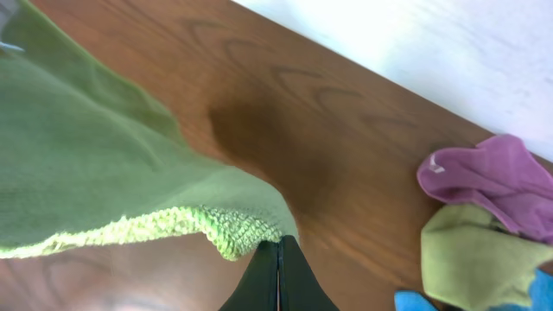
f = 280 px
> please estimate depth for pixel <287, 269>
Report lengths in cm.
7.2
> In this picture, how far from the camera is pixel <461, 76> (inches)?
19.4
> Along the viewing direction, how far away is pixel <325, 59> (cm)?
56.0
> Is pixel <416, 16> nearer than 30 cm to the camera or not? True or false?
false
